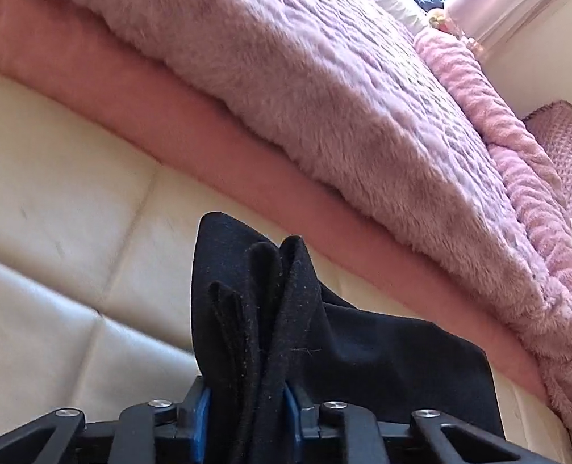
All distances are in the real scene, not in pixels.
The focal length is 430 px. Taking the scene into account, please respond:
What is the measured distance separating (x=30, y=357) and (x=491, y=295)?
1.894 ft

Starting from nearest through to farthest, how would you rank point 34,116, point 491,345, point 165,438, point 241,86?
1. point 165,438
2. point 34,116
3. point 241,86
4. point 491,345

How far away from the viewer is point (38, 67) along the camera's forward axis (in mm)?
325

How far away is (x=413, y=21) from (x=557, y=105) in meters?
1.04

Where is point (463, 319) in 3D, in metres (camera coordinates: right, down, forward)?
(0.258, 0.119, 0.559)

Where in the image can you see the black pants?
(261, 316)

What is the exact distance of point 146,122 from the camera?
0.37 meters

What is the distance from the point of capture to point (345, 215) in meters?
0.47

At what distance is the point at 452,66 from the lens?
5.383 ft

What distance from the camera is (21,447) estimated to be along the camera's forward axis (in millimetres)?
67

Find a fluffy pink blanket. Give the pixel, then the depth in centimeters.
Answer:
(278,55), 38.5 centimeters

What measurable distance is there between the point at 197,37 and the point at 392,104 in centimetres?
24.0

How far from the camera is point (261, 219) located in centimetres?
40.5

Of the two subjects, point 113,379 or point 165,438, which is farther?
point 113,379

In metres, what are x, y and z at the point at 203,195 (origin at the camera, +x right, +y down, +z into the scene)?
(-0.072, -0.033, 0.369)

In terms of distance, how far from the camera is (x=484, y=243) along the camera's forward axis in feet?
1.74

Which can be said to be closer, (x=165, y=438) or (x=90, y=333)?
(x=165, y=438)

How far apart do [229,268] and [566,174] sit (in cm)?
227.1

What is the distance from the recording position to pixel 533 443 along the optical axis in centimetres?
50.2
